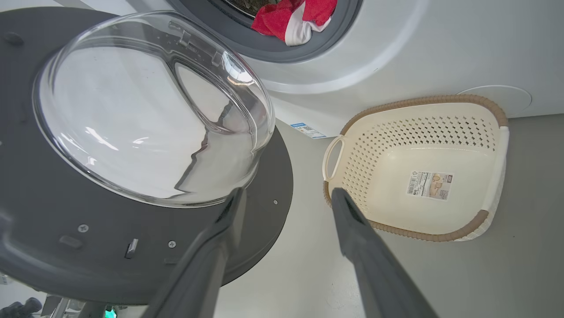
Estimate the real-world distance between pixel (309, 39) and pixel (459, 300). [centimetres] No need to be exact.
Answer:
53
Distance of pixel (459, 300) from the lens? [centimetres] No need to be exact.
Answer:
36
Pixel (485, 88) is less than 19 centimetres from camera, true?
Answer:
No
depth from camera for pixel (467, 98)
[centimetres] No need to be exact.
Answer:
32
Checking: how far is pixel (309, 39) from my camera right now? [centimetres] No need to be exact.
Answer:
39
